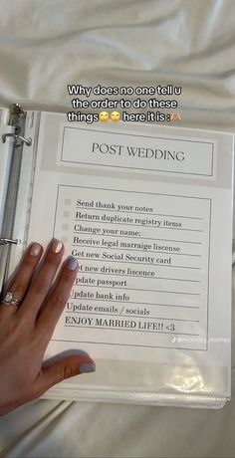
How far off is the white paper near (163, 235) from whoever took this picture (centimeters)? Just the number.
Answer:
72.1
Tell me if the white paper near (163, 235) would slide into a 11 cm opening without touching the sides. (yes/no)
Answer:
no
